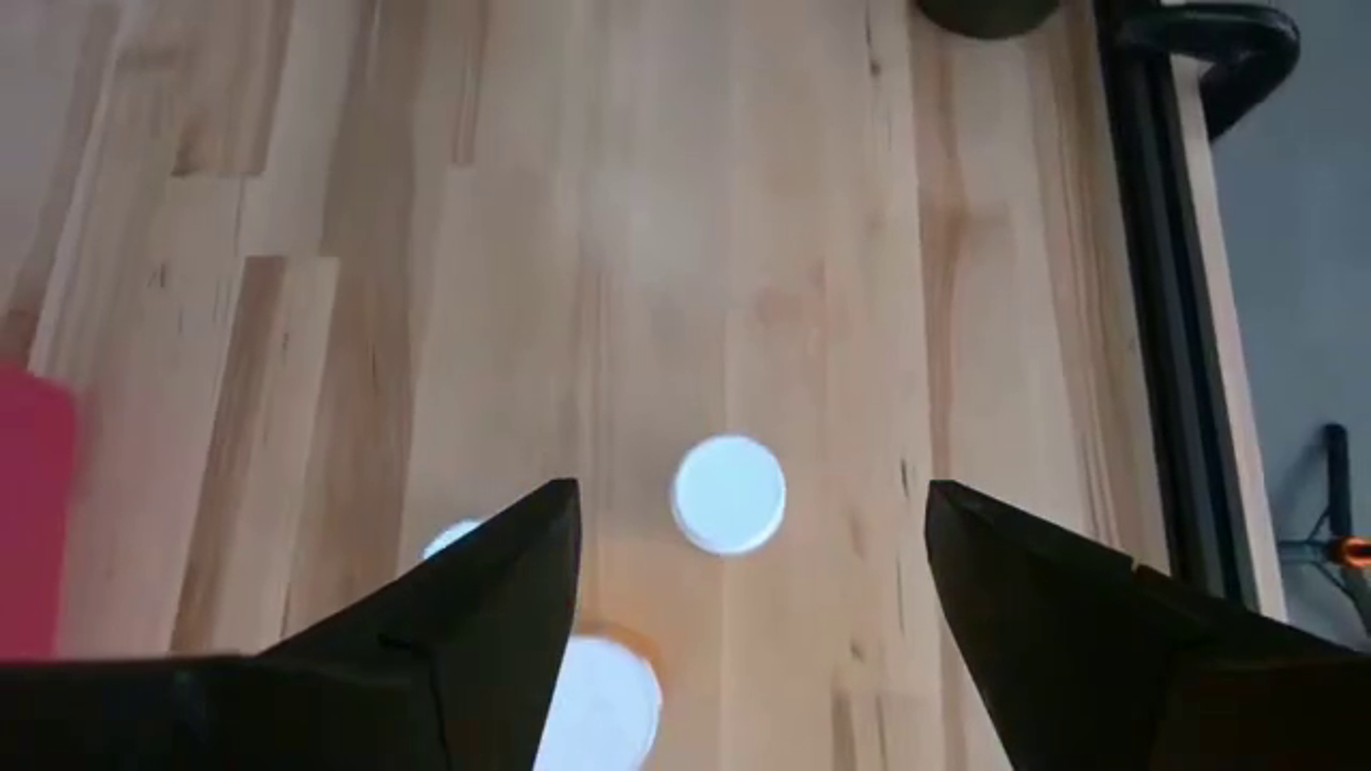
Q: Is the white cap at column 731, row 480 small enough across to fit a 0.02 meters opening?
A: No
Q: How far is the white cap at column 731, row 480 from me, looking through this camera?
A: Around 0.221 meters
